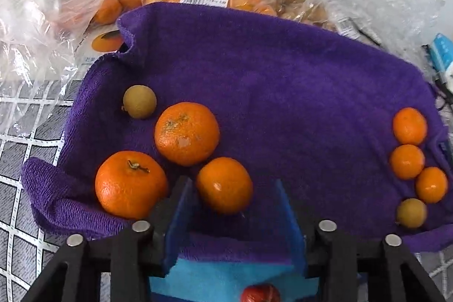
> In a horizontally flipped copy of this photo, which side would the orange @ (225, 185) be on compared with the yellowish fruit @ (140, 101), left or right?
left
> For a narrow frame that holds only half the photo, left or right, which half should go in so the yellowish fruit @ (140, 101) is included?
left
